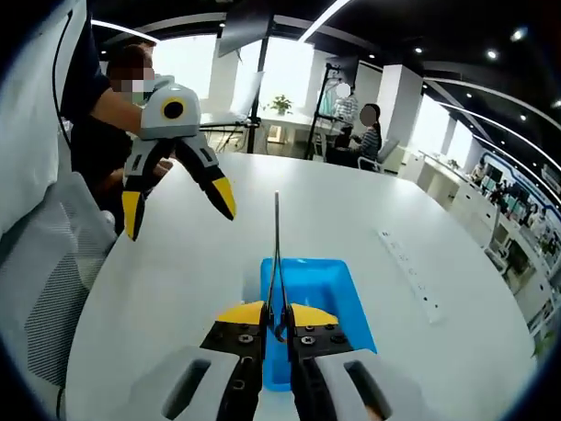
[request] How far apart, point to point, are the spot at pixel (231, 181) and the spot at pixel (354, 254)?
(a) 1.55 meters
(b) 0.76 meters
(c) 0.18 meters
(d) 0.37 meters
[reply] d
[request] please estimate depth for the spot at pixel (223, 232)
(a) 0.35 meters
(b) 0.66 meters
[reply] a
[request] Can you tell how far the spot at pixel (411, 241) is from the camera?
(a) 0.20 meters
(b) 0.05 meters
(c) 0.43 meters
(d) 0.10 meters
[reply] c
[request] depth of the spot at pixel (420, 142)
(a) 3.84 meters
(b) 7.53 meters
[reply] a
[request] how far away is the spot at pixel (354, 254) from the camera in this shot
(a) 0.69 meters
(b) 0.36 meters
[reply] b
